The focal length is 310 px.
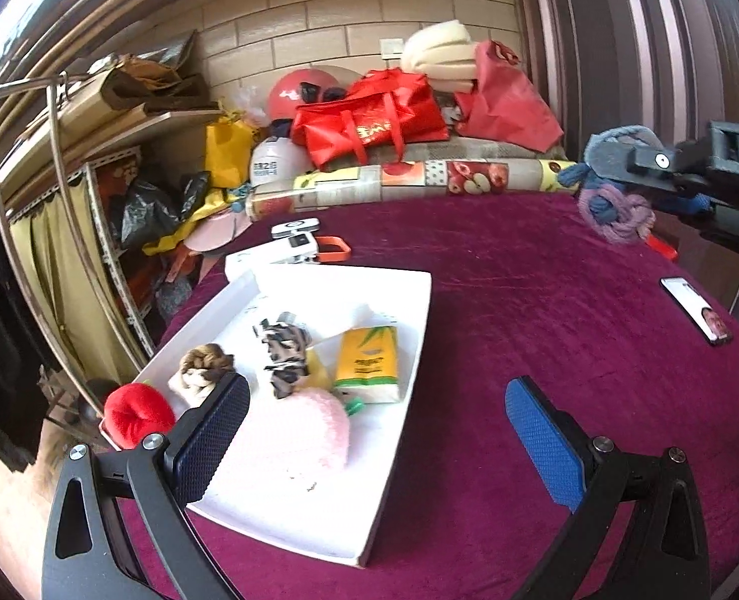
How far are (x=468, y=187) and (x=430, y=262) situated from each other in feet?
1.15

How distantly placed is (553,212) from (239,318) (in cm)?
64.6

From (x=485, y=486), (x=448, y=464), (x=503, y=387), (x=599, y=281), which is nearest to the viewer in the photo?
(x=485, y=486)

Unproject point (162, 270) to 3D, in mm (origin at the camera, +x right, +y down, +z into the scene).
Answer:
(-768, -104, 958)

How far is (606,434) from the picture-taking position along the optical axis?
18.0 centimetres

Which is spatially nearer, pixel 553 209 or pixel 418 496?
pixel 418 496

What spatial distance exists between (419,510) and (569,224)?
23.20 inches

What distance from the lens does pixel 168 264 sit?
94.8 centimetres

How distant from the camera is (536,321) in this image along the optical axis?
31.2 cm

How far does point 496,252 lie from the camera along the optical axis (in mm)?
452

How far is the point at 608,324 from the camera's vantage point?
11.18 inches

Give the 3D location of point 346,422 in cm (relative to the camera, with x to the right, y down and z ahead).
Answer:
(-1.7, 8.7, 20.9)

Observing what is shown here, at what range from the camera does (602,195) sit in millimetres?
104

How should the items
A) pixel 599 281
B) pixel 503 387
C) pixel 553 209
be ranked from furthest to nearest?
pixel 553 209
pixel 599 281
pixel 503 387

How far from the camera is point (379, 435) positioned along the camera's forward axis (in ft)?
0.72

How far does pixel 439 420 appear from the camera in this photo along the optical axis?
0.23 meters

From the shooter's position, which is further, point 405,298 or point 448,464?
point 405,298

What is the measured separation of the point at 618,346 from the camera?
0.25 meters

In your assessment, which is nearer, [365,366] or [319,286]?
[365,366]

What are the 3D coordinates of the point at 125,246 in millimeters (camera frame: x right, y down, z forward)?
(-796, -168, 766)

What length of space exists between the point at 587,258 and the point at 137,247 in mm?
1210

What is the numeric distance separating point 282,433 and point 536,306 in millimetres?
307

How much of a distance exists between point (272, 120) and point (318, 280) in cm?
73.2
